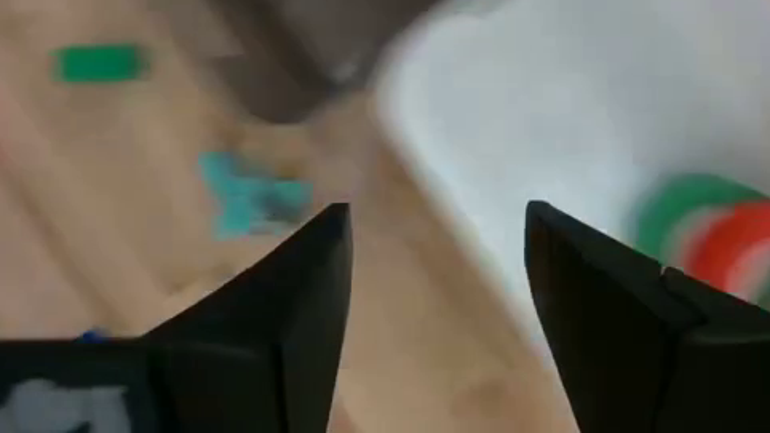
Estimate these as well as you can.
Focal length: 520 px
[INFO] end effector tip to the green tape roll @ [690, 208] distance: 18.8 cm.
[INFO] move to the red tape roll @ [769, 251] in tool frame: Right: 16.1 cm, down: 7.4 cm, forward: 11.1 cm.
